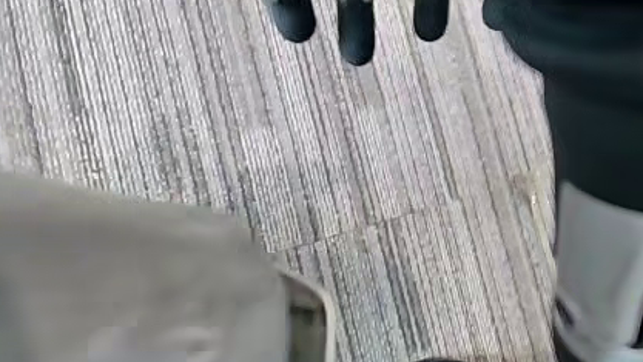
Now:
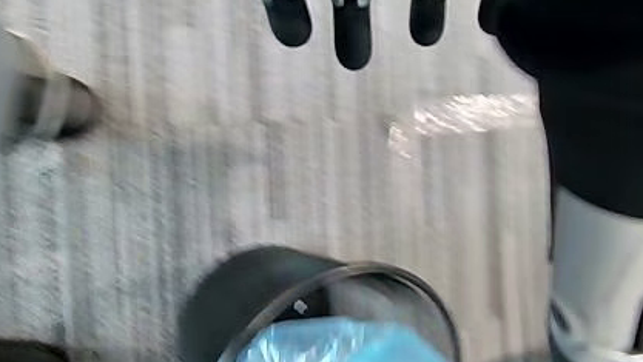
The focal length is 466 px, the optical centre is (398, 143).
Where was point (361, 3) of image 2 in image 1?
on the gripper
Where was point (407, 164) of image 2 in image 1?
hidden
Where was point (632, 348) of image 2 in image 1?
on the gripper
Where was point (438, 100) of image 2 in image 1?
hidden
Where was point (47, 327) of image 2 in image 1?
out of view
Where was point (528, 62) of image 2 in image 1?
on the gripper
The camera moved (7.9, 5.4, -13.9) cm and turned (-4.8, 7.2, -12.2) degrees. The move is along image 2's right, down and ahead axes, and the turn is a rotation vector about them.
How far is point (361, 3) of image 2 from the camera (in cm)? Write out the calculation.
Match in image 1: it moves with the camera, so can't triangulate
Depth by eye ≈ 17.3 cm
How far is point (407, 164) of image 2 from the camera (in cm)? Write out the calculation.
Match in image 1: hidden, so can't triangulate
Depth by eye ≈ 70.7 cm
